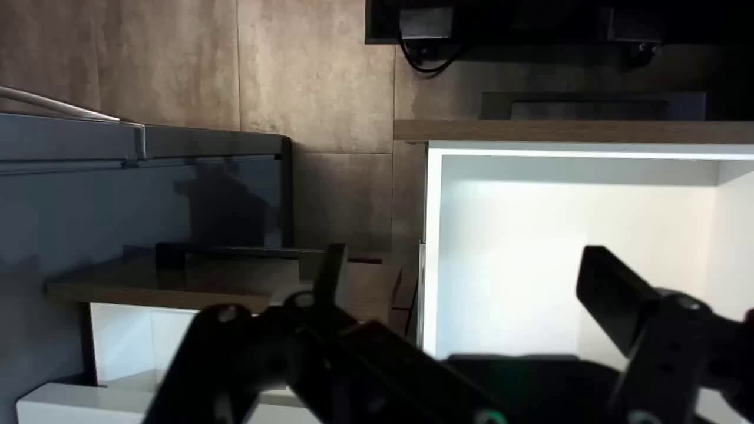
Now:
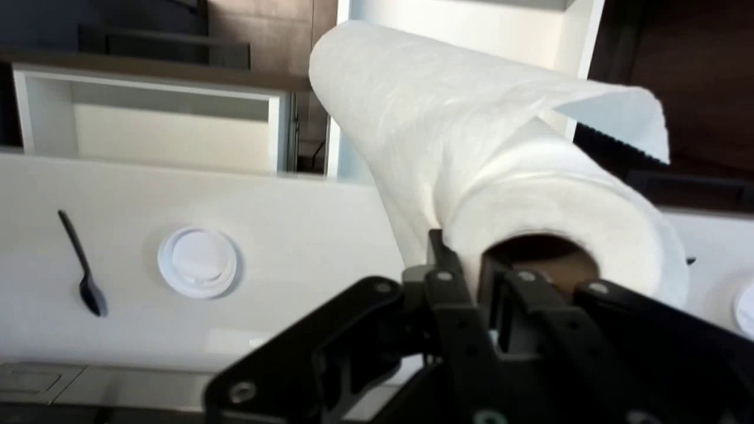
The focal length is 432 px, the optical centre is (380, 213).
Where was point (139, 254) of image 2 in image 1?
out of view
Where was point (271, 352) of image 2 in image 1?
on the gripper
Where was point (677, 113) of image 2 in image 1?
out of view
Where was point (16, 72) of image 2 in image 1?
[93, 302]
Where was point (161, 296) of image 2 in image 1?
out of view
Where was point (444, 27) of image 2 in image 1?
[555, 211]
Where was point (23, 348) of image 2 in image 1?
out of view
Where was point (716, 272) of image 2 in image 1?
out of view
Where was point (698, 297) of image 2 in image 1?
out of view
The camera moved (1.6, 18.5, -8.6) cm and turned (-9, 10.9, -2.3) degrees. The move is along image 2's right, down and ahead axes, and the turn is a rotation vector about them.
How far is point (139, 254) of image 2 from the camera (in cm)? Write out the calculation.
Match in image 1: out of view, so can't triangulate
Estimated depth ≈ 52.7 cm
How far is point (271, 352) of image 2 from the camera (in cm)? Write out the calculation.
Match in image 1: it moves with the camera, so can't triangulate
Estimated depth ≈ 9.4 cm
